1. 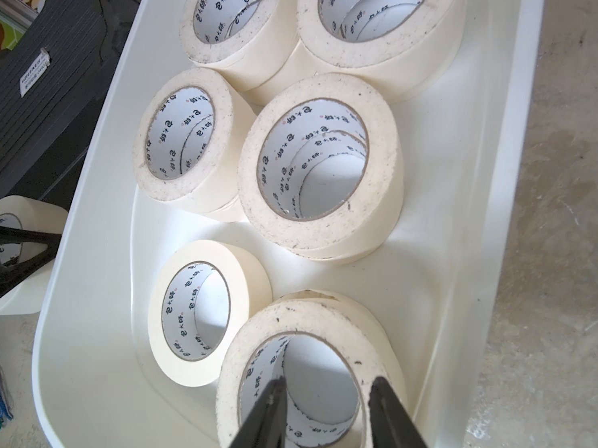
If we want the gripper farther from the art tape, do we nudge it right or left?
right
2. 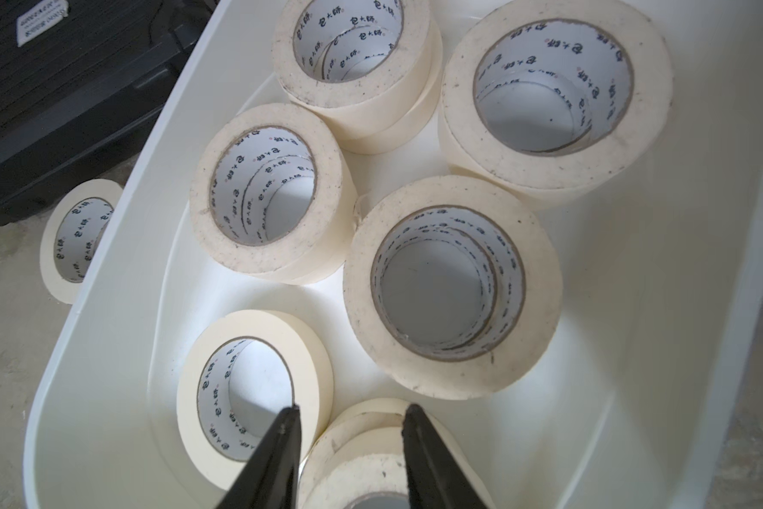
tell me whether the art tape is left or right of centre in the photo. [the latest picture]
left
